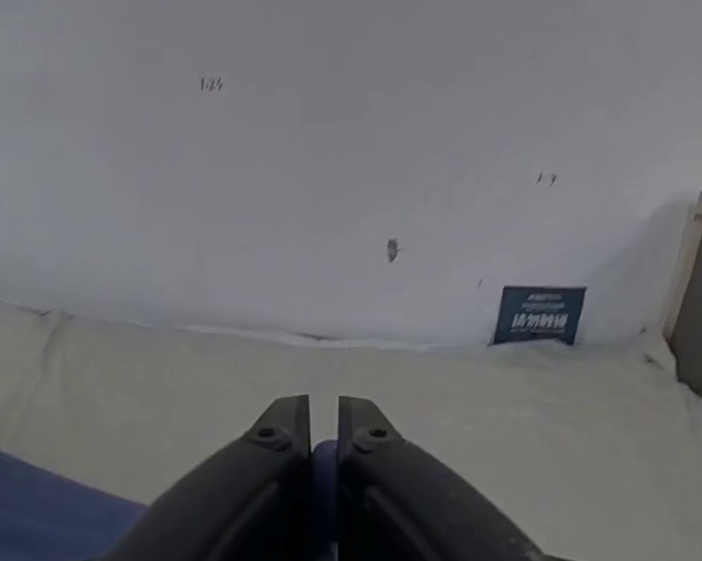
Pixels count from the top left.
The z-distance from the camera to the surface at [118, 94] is 814 mm.
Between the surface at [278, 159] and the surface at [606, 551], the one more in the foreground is the surface at [606, 551].
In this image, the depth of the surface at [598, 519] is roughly 555 mm.
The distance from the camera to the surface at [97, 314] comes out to 998 mm.
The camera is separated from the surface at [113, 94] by 814 mm.
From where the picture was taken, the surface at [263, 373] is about 840 mm away.
